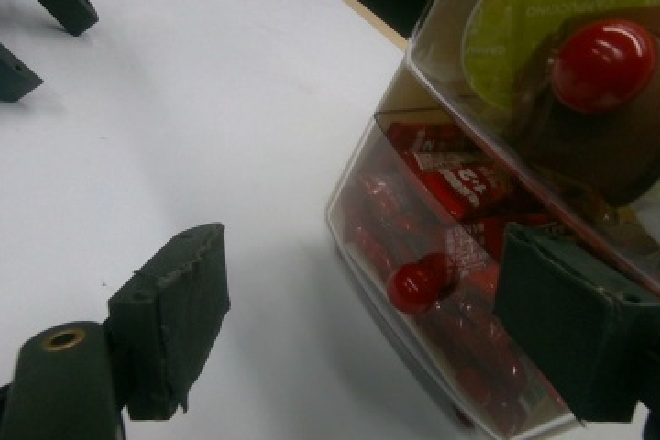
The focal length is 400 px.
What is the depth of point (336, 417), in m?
0.154
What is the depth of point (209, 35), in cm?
32.7
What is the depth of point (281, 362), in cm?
16.2
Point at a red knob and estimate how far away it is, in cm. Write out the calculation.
Location: (605, 59)
Endpoints: (573, 35), (634, 96)
Size in pixels = sqrt((634 - 573)^2 + (96 - 35)^2) = 86 px
True size: about 1.7 cm
Distance = focal length * true size / size in pixels = 400 * 1.7 / 86 = 7.9 cm
